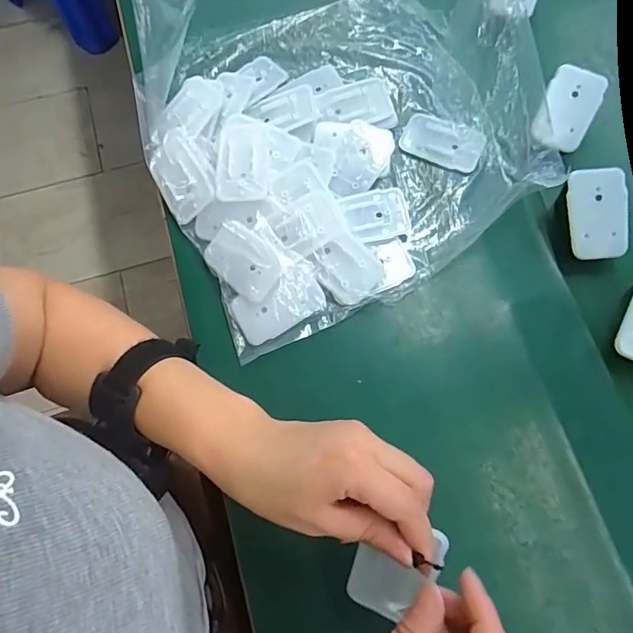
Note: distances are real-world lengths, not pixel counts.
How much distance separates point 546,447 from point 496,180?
21.8 centimetres

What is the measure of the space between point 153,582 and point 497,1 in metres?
0.394

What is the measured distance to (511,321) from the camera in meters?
0.373

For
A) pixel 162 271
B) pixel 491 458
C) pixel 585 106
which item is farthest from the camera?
pixel 162 271

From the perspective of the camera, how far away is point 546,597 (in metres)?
0.317

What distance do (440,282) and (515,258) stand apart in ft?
0.213

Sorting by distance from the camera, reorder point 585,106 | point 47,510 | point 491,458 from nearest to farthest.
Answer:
point 47,510
point 491,458
point 585,106

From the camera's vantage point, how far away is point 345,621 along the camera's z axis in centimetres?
31.8

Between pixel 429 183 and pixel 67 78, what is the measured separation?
4.246 feet

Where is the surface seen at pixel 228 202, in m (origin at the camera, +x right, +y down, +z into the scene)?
(-0.071, -0.093, 0.393)

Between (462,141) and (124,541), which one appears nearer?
(124,541)

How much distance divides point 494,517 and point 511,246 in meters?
0.209

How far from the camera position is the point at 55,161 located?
1.225 metres

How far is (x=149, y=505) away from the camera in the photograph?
0.245 m

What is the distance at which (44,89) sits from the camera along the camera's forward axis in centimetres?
128.3

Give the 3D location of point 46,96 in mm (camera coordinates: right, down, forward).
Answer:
(-715, -581, 1273)

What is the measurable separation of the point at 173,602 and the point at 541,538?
0.243 m

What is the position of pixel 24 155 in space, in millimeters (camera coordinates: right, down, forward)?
(-743, -409, 1223)

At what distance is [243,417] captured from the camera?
0.926ft

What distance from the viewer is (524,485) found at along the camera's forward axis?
0.339m

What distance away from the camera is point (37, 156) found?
1223 mm

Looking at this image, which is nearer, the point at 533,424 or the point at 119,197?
the point at 533,424

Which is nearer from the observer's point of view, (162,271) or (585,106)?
(585,106)
